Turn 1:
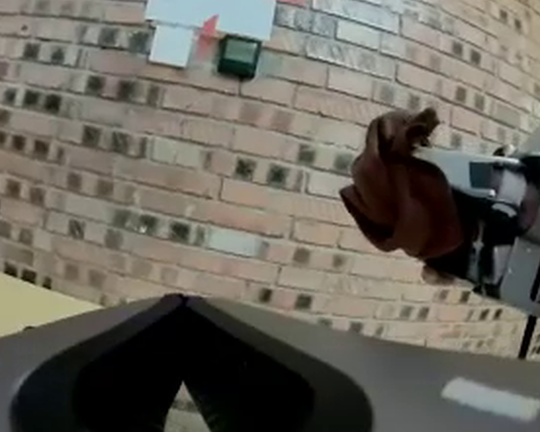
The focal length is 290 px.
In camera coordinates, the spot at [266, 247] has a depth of 29.1 inches.
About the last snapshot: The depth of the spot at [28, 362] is 2.1 inches.
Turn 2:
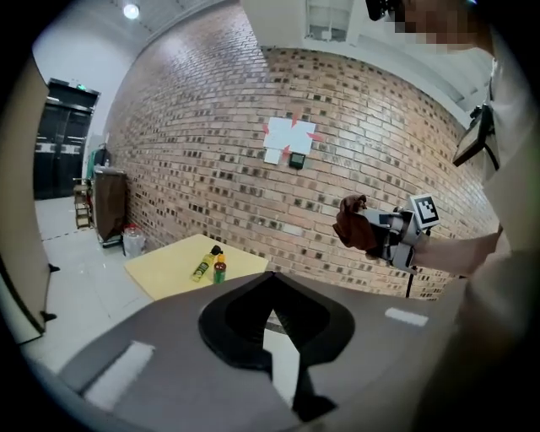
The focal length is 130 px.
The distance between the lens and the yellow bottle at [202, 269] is 19.1 inches.
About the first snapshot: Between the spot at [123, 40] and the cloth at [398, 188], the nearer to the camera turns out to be the cloth at [398, 188].
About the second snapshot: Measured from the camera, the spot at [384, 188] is 25.7 inches away.
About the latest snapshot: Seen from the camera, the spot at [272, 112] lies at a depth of 29.1 inches.
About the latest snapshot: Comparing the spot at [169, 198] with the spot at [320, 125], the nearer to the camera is the spot at [320, 125].
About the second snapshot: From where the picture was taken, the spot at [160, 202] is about 42.0 inches away.
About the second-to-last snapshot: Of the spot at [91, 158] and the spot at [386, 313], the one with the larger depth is the spot at [386, 313].
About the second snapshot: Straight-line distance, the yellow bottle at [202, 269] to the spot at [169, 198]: 37.6 inches.
